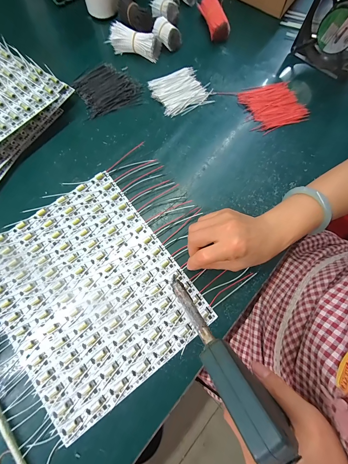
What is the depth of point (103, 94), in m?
0.387
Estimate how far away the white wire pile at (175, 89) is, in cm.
38.9
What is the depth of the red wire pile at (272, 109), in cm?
38.2
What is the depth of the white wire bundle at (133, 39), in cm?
39.8
